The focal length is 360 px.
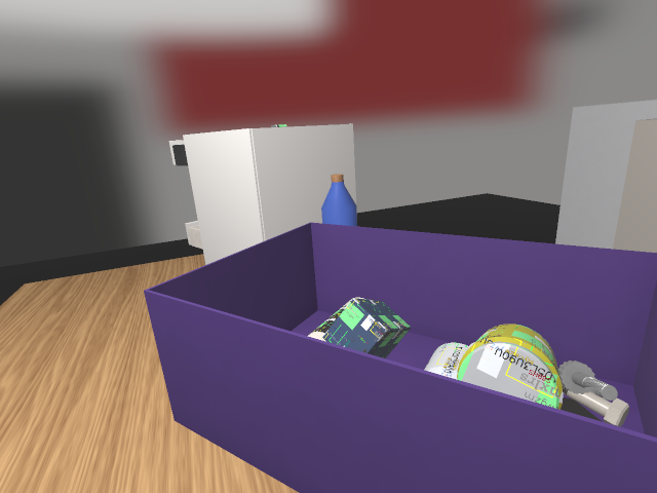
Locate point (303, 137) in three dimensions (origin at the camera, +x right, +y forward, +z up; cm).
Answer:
(-6.2, 88.7, 26.8)

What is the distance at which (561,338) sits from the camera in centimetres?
59.9

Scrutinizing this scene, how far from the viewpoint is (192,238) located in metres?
1.142

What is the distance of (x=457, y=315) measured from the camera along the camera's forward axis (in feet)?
2.248

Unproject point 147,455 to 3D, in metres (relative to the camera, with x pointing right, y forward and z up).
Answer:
(-0.251, 0.500, -0.289)

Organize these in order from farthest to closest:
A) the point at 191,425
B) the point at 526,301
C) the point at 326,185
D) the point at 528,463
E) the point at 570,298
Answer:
the point at 326,185 → the point at 526,301 → the point at 570,298 → the point at 191,425 → the point at 528,463

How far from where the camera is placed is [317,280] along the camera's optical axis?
84.6 cm

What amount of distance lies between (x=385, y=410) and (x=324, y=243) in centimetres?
50.7

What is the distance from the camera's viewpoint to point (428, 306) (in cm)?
71.2

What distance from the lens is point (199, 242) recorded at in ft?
3.660

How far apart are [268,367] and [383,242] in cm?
39.8

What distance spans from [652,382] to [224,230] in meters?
0.882

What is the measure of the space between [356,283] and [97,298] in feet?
2.526

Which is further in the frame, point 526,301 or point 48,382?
point 48,382

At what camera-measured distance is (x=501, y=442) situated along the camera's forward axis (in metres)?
0.271

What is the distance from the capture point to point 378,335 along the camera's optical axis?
0.467 m

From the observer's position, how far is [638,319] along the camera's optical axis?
53.5 cm

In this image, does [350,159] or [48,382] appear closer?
[48,382]

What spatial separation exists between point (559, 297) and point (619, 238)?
177.9cm

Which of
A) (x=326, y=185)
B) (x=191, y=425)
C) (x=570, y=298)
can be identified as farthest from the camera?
(x=326, y=185)

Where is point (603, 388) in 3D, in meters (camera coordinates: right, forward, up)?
(0.288, 0.379, -0.149)

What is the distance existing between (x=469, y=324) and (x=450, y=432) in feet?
1.371

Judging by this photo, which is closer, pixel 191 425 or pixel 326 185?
pixel 191 425
